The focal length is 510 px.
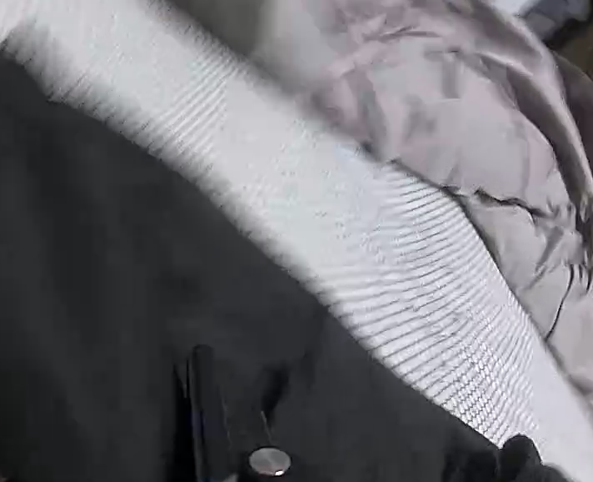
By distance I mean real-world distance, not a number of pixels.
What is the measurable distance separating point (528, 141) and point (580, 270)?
0.779 feet

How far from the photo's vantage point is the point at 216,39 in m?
0.43

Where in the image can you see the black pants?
(37, 222)

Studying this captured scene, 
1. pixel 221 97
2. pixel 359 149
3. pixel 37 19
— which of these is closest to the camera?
pixel 37 19

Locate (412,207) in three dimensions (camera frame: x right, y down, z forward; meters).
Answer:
(0.133, -0.037, 0.576)

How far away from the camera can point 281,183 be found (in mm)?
396

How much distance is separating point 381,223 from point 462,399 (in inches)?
7.07

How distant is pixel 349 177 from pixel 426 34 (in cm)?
28.4

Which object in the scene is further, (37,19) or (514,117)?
(514,117)

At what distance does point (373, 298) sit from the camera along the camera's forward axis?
0.40m

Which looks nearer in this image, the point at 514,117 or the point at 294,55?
the point at 294,55

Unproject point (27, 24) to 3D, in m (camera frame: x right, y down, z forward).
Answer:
(-0.168, -0.143, 0.280)

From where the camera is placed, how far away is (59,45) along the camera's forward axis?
29.3 centimetres

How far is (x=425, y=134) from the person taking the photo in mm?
594

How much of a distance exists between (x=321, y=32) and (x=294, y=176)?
0.16 m

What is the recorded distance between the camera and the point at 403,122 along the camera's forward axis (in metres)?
0.57

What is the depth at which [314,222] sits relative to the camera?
0.40m

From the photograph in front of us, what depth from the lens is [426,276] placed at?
1.645ft
